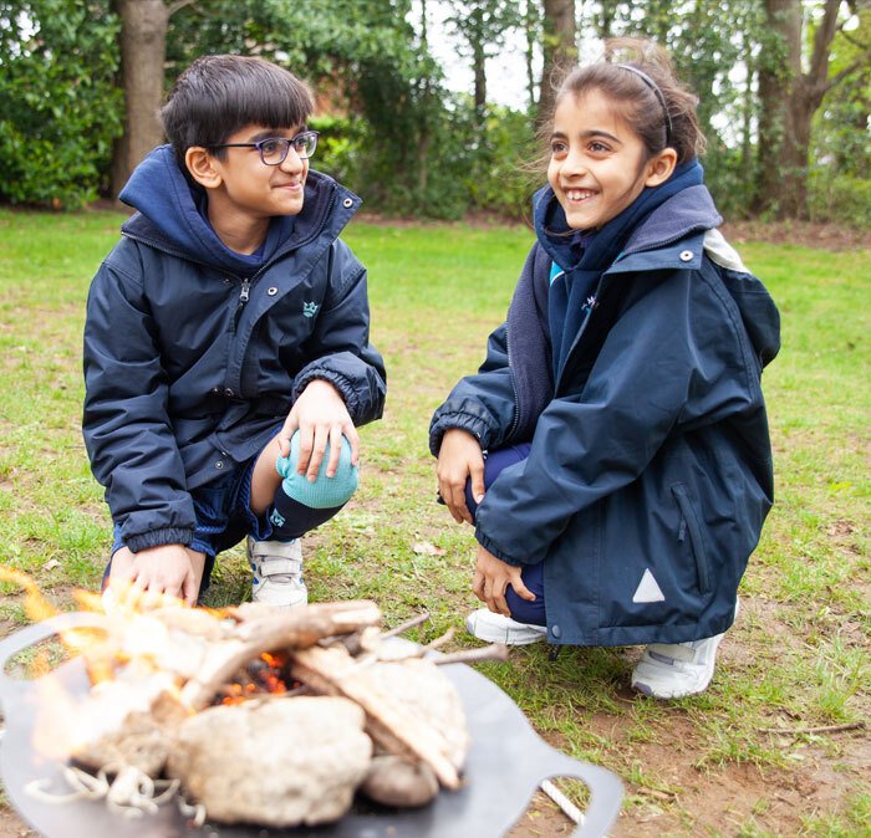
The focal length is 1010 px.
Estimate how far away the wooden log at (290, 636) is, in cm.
164.5
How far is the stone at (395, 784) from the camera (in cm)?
146.7
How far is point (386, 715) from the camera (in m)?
1.557
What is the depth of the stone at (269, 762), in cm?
141.0
